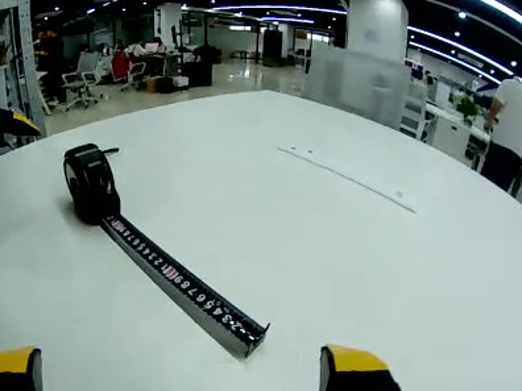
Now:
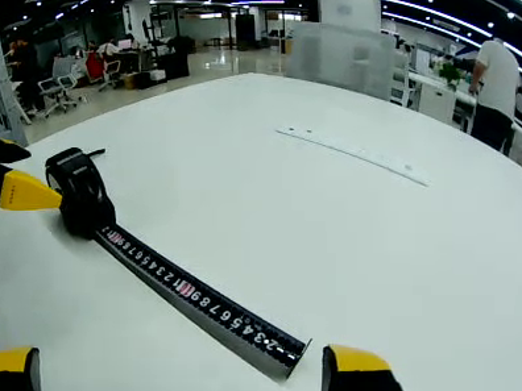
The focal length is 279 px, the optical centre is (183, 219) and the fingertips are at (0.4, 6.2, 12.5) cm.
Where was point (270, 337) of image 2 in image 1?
[236, 319]
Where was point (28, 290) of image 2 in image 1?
[35, 264]
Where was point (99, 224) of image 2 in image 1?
[105, 212]
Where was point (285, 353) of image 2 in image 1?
[246, 334]
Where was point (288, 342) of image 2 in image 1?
[250, 325]
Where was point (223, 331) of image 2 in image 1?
[197, 310]
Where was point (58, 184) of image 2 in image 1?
[74, 174]
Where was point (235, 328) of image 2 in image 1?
[207, 308]
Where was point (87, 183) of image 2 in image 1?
[99, 176]
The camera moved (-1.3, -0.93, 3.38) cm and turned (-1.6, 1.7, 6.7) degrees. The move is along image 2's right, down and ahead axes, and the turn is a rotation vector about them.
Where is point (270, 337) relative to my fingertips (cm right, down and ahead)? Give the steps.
Match in image 1: (236, 319)
Lens distortion: too large to triangulate
Estimated depth ≈ 16.7 cm
Right of the camera ≈ 5.8 cm
Down from the camera ≈ 7.9 cm
Offset = (right, down, depth) - fingertips = (5.8, 7.9, 16.7) - (0.4, 6.2, 12.5) = (5.4, 1.7, 4.2) cm
Between the fingers? no
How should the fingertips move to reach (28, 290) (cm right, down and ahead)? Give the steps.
Match in image 1: (35, 264)
Lens distortion: too large to triangulate
Estimated depth ≈ 23.4 cm
Right of the camera ≈ -15.0 cm
Down from the camera ≈ 6.9 cm
Offset = (right, down, depth) - fingertips = (-15.0, 6.9, 23.4) - (0.4, 6.2, 12.5) = (-15.4, 0.7, 10.9) cm
Between the fingers? no
